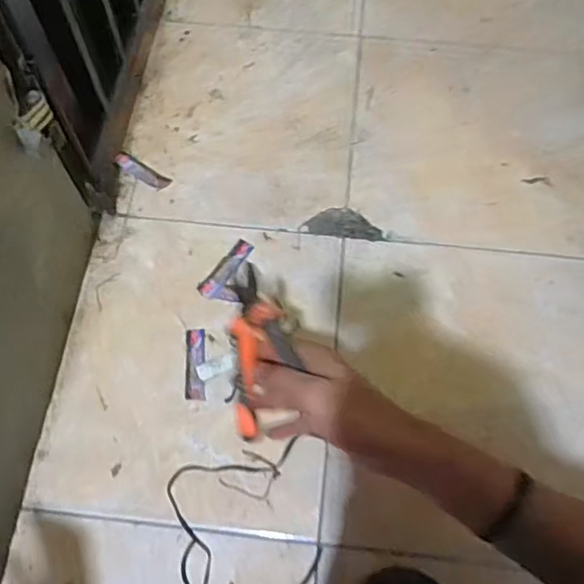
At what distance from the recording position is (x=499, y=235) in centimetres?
82.1

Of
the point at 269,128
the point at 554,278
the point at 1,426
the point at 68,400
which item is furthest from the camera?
the point at 269,128

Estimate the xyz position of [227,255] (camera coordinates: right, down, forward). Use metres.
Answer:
(-0.089, -0.051, 0.795)

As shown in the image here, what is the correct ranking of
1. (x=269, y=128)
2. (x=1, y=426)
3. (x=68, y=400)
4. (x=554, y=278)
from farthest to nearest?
(x=269, y=128), (x=554, y=278), (x=68, y=400), (x=1, y=426)

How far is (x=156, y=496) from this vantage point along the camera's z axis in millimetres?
660

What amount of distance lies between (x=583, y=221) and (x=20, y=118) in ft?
2.44

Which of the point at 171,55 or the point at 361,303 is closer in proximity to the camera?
the point at 361,303

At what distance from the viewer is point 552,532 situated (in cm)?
38.5

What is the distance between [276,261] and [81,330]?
0.28 meters

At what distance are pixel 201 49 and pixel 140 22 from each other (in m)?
0.11

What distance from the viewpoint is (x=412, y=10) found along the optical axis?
1.02 metres

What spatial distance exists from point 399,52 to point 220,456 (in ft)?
2.37

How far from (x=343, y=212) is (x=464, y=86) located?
12.13 inches

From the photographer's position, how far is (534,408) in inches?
28.39

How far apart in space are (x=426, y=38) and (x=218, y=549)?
0.86 m

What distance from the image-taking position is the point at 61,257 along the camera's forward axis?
704 mm

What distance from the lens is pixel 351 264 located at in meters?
0.79

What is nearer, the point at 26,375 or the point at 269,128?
the point at 26,375

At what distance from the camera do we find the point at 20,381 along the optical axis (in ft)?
2.08

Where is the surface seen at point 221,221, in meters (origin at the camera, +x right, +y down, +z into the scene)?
(-0.102, -0.102, 0.829)

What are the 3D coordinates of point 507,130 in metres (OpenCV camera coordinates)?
(0.333, -0.249, 0.881)

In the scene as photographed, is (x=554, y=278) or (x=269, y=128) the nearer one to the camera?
(x=554, y=278)

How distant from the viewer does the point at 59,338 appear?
0.73 m
